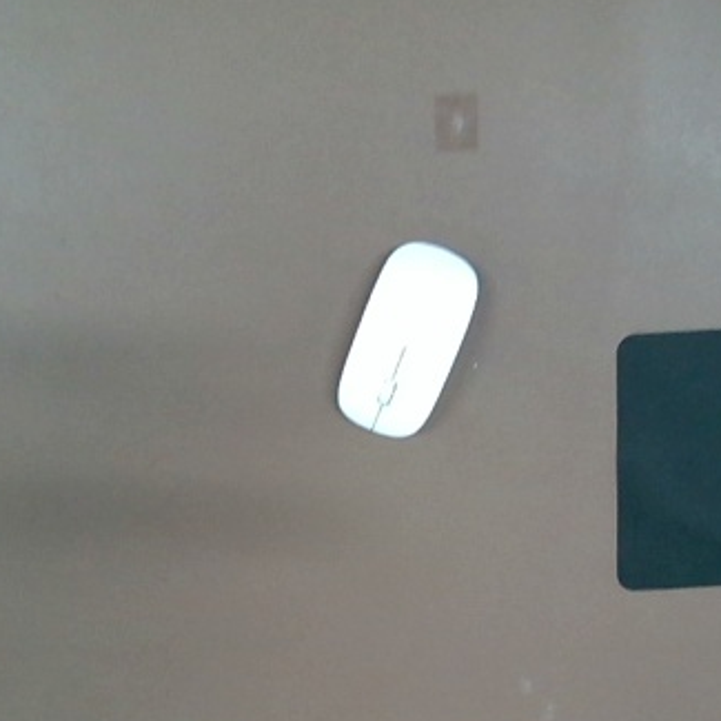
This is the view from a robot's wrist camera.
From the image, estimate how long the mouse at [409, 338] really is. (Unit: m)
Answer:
0.115
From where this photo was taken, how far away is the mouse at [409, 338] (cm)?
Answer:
49.9
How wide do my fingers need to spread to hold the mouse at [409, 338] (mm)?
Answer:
59
